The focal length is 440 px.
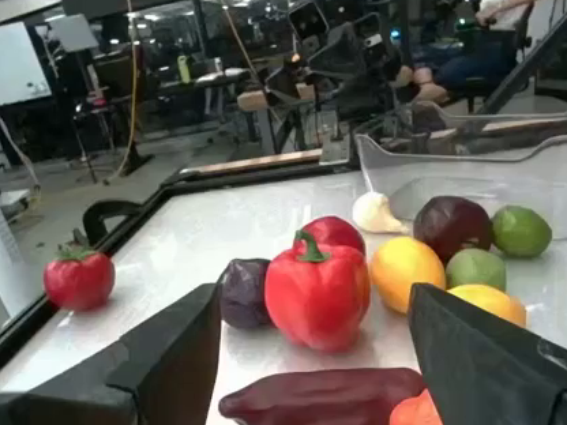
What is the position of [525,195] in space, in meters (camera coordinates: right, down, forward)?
(0.239, -0.017, 0.441)

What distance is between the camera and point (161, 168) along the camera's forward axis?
15.636 feet

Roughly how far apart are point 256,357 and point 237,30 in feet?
15.193

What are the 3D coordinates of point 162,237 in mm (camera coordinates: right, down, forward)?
(-177, 37, 643)

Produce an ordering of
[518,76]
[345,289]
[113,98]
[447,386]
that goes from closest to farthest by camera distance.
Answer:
[447,386], [345,289], [518,76], [113,98]

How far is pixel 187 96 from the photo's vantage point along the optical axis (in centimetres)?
511.7

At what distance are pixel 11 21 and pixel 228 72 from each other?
2558 mm

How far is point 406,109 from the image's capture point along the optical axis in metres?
0.630

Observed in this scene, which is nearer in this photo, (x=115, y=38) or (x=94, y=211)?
(x=94, y=211)

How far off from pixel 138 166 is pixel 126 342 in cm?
530.9

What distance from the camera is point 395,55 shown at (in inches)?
21.09

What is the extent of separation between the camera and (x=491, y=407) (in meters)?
0.072

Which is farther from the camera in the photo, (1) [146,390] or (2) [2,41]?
(2) [2,41]

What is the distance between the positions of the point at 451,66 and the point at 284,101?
2142 millimetres

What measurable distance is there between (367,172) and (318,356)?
26.6 centimetres

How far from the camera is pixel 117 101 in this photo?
463.7 centimetres

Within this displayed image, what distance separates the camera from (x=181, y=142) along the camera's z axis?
5466 millimetres

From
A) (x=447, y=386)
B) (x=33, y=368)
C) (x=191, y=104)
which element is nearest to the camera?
(x=447, y=386)

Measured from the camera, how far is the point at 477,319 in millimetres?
83

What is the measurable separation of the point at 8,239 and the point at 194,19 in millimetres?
3295

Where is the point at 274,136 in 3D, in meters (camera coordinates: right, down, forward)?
(-0.050, -0.408, 2.410)

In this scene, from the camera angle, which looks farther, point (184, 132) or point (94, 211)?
point (184, 132)

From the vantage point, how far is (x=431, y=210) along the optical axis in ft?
1.386
